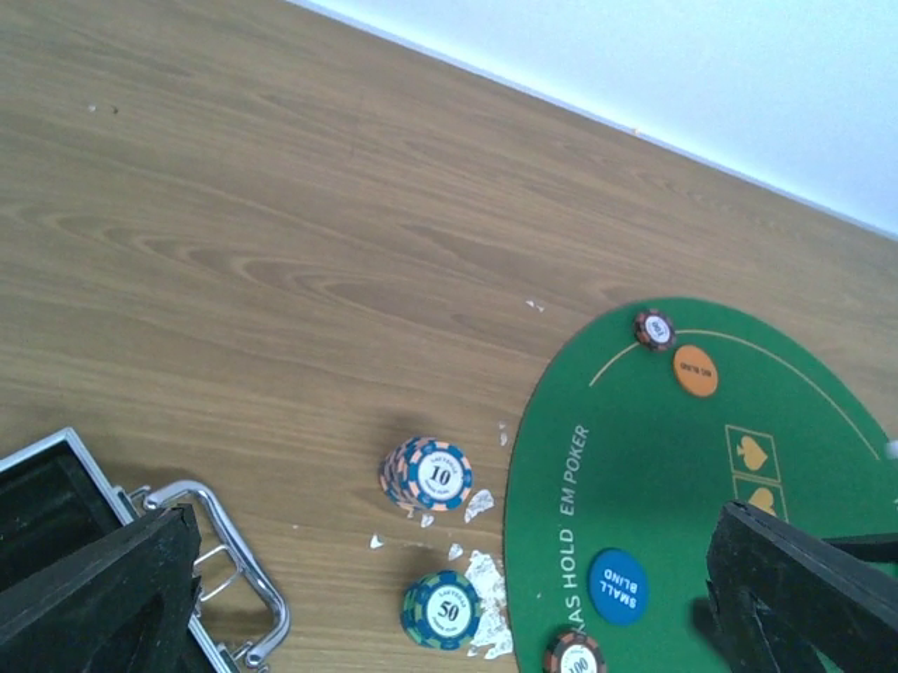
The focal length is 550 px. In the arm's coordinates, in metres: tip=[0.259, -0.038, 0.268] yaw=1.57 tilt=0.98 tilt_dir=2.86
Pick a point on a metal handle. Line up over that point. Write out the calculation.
Metal handle: pixel (170, 494)
Spot straight below the gripper: (279, 598)
Gap right in the picture ≈ -0.064 m
Gap up in the picture ≈ 0.049 m
Picture right, in the arm's axes = (cos(yaw), sin(yaw)) = (cos(1.57), sin(1.57)) = (0.001, 1.000)
Picture up, in the arm's axes = (-sin(yaw), cos(yaw)) = (-1.000, 0.001)
Move = gap right * picture right + gap up * picture up = -0.064 * (0.001, 1.000) + 0.049 * (-1.000, 0.001) = (-0.049, -0.064) m
New position = tip + move = (0.259, -0.038) + (-0.049, -0.064) = (0.210, -0.102) m
Distance to move = sqrt((-0.049)^2 + (-0.064)^2) = 0.081 m
Lined up already (within 0.02 m)? 0.081 >= 0.02, so no
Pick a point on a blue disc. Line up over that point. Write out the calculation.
Blue disc: pixel (619, 582)
Spot straight below the gripper: (279, 598)
Gap right in the picture ≈ 0.230 m
Gap up in the picture ≈ 0.011 m
Picture right, in the arm's axes = (cos(yaw), sin(yaw)) = (cos(1.57), sin(1.57)) = (0.001, 1.000)
Picture up, in the arm's axes = (-sin(yaw), cos(yaw)) = (-1.000, 0.001)
Move = gap right * picture right + gap up * picture up = 0.230 * (0.001, 1.000) + 0.011 * (-1.000, 0.001) = (-0.011, 0.230) m
New position = tip + move = (0.259, -0.038) + (-0.011, 0.230) = (0.248, 0.192) m
Distance to move = sqrt((-0.011)^2 + 0.230^2) = 0.230 m
Lined up already (within 0.02 m)? 0.230 >= 0.02, so no
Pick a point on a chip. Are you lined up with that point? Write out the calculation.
Chip: pixel (571, 652)
Spot straight below the gripper: (279, 598)
Gap right in the picture ≈ 0.182 m
Gap up in the picture ≈ -0.031 m
Picture right, in the arm's axes = (cos(yaw), sin(yaw)) = (cos(1.57), sin(1.57)) = (0.001, 1.000)
Picture up, in the arm's axes = (-sin(yaw), cos(yaw)) = (-1.000, 0.001)
Move = gap right * picture right + gap up * picture up = 0.182 * (0.001, 1.000) + (-0.031) * (-1.000, 0.001) = (0.031, 0.182) m
New position = tip + move = (0.259, -0.038) + (0.031, 0.182) = (0.290, 0.144) m
Distance to move = sqrt(0.031^2 + 0.182^2) = 0.185 m
Lined up (within 0.02 m)? 0.185 >= 0.02, so no
